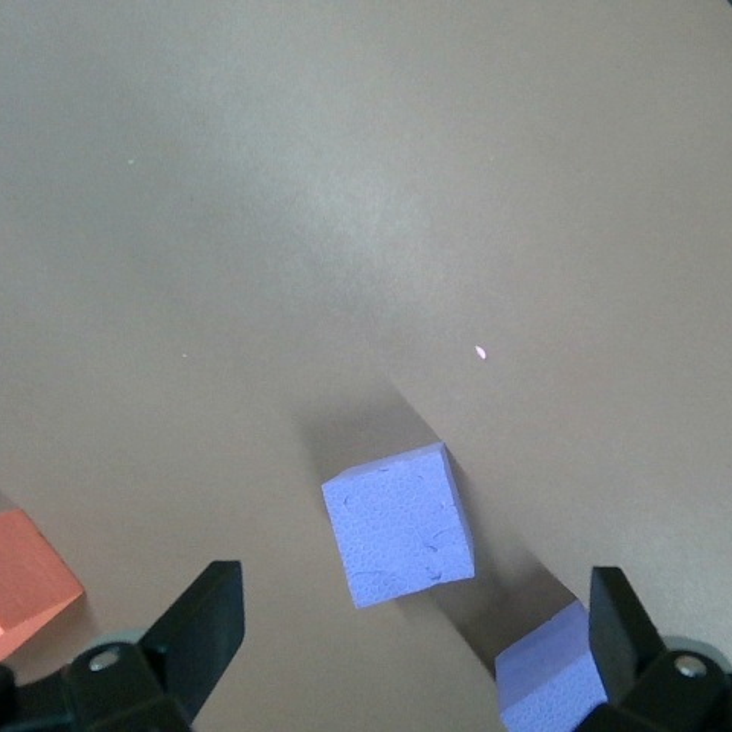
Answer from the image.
**Question:** Turn the picture a full 360 degrees. Is the red block at [17, 583] now to the right or left of the purple block at [394, 507]?
**Answer:** left

**Question:** If the picture were gradually cropped from its left side, which of the red block at [17, 583] or the purple block at [394, 507] would survive longer?
**Answer:** the purple block

